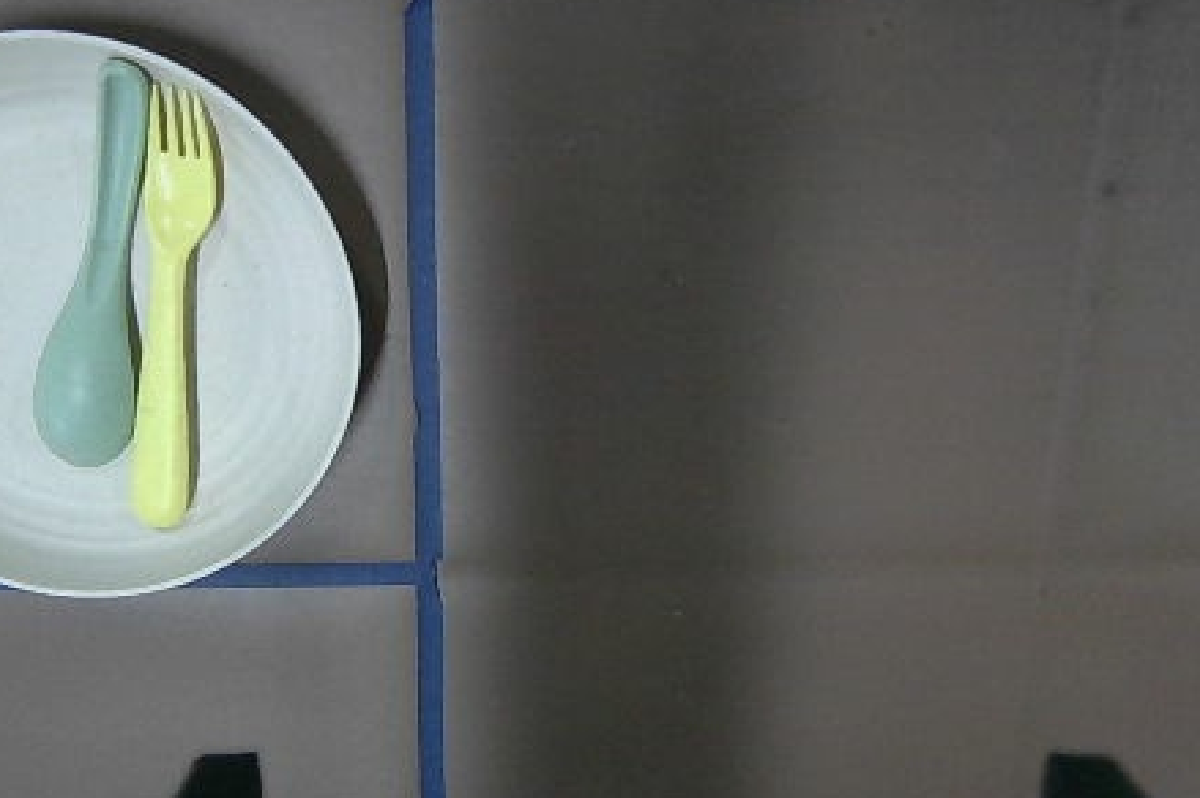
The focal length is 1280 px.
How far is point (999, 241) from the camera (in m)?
0.464
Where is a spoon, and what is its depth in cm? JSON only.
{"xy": [83, 394], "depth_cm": 46.3}
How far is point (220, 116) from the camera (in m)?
0.438
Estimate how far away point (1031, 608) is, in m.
0.509
